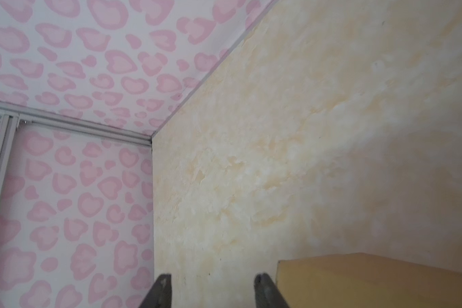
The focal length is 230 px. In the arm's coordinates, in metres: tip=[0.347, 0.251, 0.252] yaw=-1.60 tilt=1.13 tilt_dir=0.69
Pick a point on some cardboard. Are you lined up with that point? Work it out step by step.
Cardboard: at (374, 307)
Going straight down, the gripper lands at: (401, 251)
Gap right in the image ≈ 0.028 m (measured parallel to the ground, though from here the point appears left of the landing spot)
Gap up in the image ≈ -0.015 m
Image right, in the arm's axes = (cos(yaw), sin(yaw)) = (cos(-1.60), sin(-1.60)) = (-0.029, -1.000)
Image up, in the arm's axes = (-sin(yaw), cos(yaw)) = (1.000, -0.029)
Move = gap right × image right + gap up × image up = 0.028 × (-0.029, -1.000) + (-0.015) × (1.000, -0.029) = (-0.016, -0.028) m
Target = tip + move = (0.347, 0.251) + (-0.016, -0.028) = (0.331, 0.223) m
Length of the move = √((-0.016)² + (-0.028)²) = 0.032 m
Lined up (within 0.02 m)? 0.032 ≥ 0.02, so no
